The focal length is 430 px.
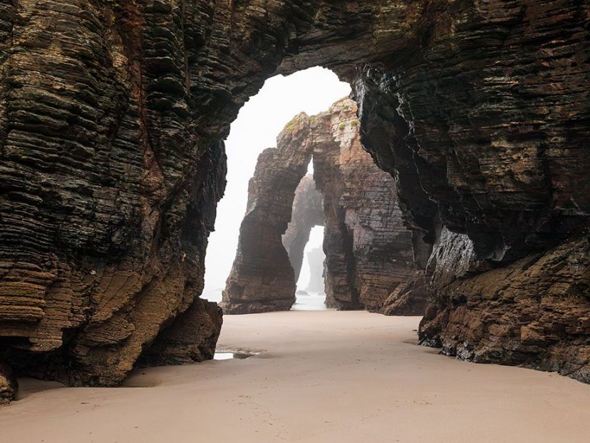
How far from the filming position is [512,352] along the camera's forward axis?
9621mm

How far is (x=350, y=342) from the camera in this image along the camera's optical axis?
45.6ft

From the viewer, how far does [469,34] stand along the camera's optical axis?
9.95m

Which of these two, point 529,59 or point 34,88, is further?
point 529,59

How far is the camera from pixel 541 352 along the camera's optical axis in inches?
359

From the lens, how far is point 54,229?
290 inches

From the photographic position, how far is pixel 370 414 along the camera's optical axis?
5962 mm

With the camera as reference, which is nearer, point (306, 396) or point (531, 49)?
point (306, 396)

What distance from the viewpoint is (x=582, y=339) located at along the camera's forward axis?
8.32 metres

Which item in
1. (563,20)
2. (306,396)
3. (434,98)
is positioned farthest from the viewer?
(434,98)

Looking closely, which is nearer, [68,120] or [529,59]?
[68,120]

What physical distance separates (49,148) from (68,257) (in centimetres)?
188

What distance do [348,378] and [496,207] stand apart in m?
5.87

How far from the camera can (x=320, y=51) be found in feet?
39.3

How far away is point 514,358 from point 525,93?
19.6ft

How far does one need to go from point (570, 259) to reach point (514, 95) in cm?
385

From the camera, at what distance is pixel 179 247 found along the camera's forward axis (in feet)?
35.4

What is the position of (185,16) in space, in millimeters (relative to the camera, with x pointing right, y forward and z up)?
(-2380, 9382, 4468)

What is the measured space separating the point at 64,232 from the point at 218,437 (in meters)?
4.54

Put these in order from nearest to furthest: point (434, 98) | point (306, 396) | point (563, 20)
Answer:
point (306, 396) → point (563, 20) → point (434, 98)

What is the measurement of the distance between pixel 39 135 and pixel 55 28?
1891 millimetres

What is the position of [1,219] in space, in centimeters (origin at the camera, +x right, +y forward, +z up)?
(-470, 694, 3)

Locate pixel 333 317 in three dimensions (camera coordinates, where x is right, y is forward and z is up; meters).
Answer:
(2.28, 25.04, -5.63)
